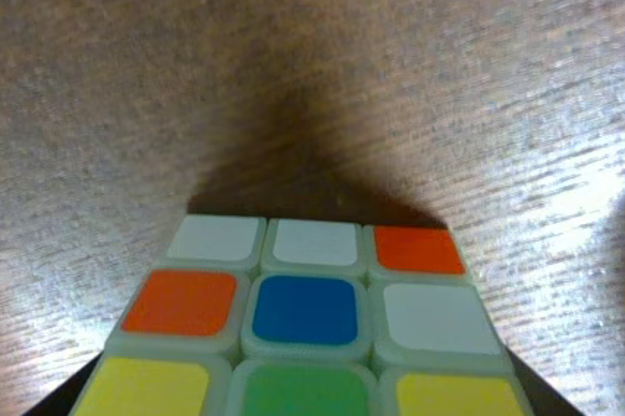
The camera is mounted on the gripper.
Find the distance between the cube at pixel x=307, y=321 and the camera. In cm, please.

7.0

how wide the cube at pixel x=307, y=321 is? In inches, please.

0.7

